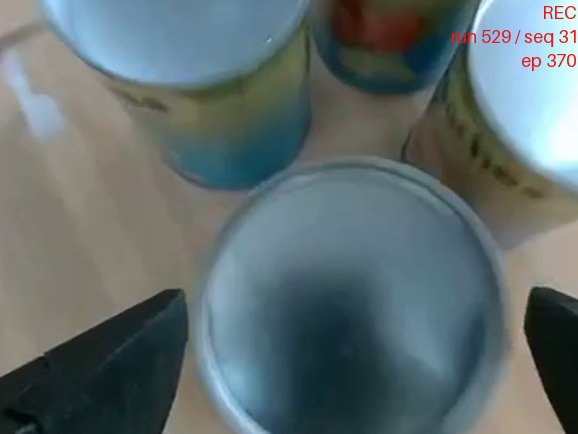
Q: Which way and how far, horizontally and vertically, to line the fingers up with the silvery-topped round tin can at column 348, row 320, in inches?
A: 0.2 in to the left, then 0.1 in down
